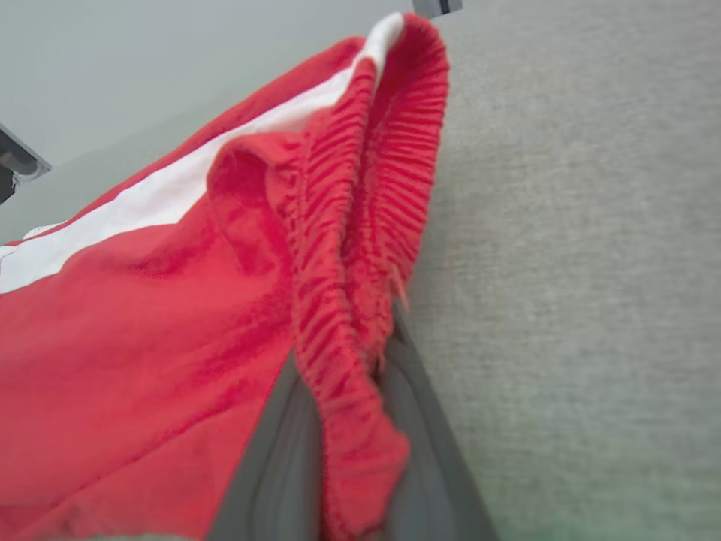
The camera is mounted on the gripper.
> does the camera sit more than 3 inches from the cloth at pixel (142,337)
yep
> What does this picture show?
A gripper holds the gathered elastic edge of a red garment with a white stripe, above a plain grey surface.
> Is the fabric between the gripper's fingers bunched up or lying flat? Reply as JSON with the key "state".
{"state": "bunched up"}
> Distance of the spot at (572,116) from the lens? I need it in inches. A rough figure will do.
Measured from the camera, the spot at (572,116) is 5 inches away.
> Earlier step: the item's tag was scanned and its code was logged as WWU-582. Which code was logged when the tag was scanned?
WWU-582
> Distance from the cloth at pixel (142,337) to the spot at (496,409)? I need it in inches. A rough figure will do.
The spot at (496,409) and the cloth at pixel (142,337) are 5 inches apart.
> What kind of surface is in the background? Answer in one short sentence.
It is a plain grey surface that looks like woven fabric.
